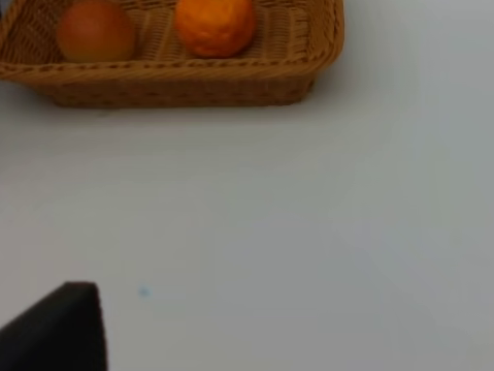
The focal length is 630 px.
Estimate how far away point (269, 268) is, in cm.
43.7
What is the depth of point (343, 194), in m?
0.480
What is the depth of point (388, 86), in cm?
56.3
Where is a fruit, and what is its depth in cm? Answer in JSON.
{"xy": [216, 14], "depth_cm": 55.0}
